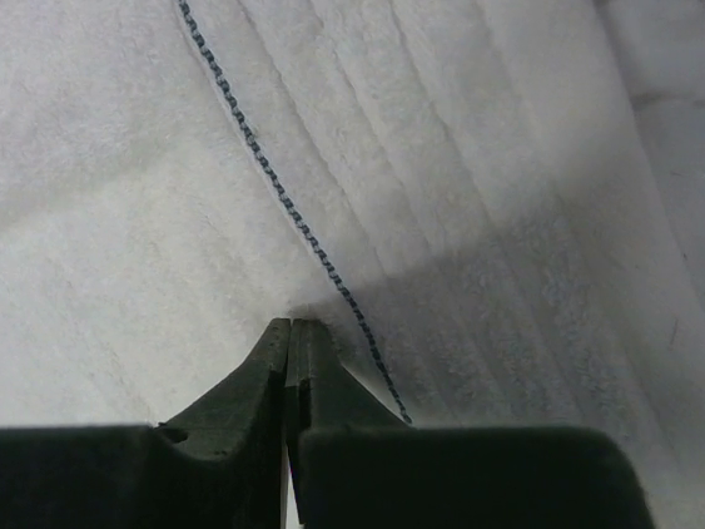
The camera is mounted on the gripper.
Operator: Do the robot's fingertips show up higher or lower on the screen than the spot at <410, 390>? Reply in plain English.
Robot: In the photo, the robot's fingertips appear higher than the spot at <410, 390>.
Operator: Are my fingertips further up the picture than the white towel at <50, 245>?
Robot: No.
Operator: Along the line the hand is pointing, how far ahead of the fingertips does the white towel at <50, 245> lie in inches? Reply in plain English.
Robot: Close to 2.2 inches.
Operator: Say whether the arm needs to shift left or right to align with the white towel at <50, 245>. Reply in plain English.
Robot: The answer is left.
